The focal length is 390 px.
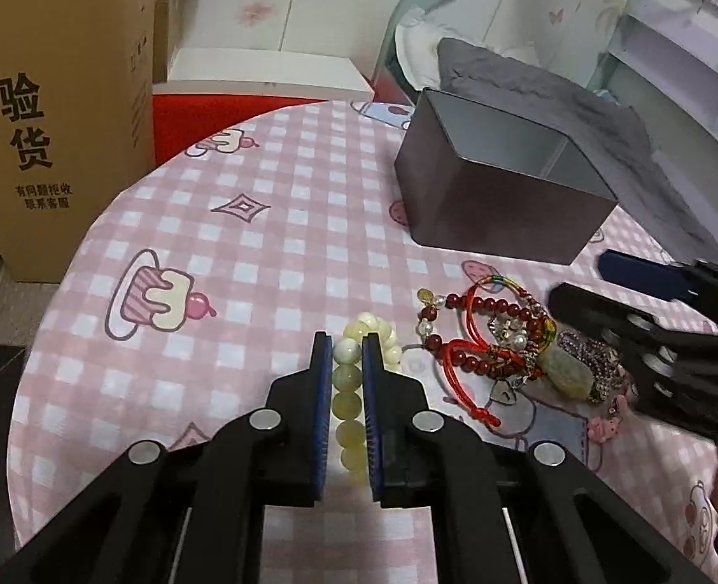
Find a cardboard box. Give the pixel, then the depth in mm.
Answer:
[44,109], 496 mm

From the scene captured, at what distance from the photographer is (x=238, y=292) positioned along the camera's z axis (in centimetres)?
18.7

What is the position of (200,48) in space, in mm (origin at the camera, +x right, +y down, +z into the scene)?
(-532, -803, 1060)

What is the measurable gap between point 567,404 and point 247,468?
7.56 inches

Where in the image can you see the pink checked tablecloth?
(231, 262)

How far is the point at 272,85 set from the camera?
994mm

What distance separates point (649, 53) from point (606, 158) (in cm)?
87.8

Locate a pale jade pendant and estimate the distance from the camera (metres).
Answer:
(566, 374), 0.199 metres

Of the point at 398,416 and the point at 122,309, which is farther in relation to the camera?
the point at 122,309

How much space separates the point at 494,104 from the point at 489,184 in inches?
37.78

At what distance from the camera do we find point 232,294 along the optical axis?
0.18 metres

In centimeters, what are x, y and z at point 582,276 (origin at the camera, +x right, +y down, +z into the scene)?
(17.5, -0.8, 27.4)

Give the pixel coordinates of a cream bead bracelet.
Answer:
(348, 402)

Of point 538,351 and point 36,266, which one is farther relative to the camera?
point 36,266

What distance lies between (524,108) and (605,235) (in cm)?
90.6

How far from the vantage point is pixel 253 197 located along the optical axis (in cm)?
23.0

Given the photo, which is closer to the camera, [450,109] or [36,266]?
[450,109]

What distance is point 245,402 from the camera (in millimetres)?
155

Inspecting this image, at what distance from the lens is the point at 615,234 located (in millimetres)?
339

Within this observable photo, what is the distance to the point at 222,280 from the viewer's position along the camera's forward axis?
188mm

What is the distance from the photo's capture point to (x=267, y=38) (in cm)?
112.6
